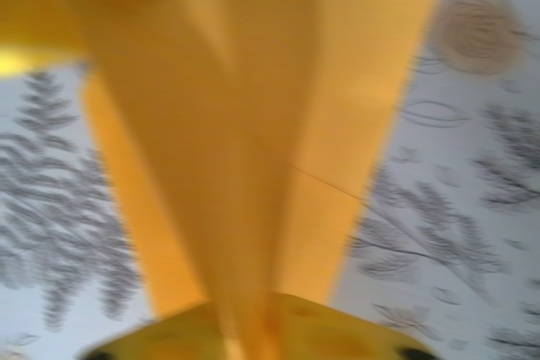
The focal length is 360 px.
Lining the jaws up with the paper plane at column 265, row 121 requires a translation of 0.4 cm to the right and 3.9 cm up.
